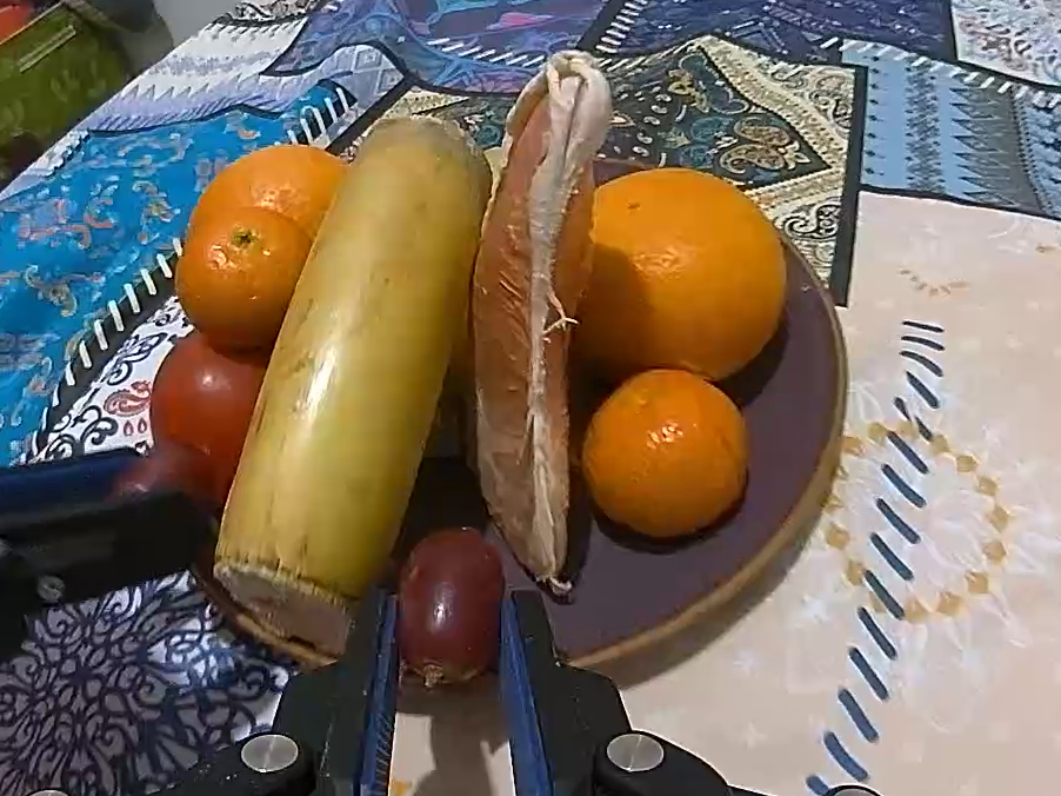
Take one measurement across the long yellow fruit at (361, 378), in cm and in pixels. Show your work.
Physical size ≈ 3.3 cm
Edges: (275, 350), (437, 403)
Apparent size = √((437 − 275)² + (403 − 350)²) = 170 px
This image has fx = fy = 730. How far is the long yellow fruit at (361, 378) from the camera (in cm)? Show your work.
Depth = focal length × physical size / apparent size = 730 × 3.3 / 170 = 14.2 cm
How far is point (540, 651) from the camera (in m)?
0.100
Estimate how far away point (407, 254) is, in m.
0.141
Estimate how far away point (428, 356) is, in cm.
14.1
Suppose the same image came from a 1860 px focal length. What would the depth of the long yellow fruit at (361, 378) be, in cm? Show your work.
Depth = focal length × physical size / apparent size = 1860 × 3.3 / 170 = 36.1 cm
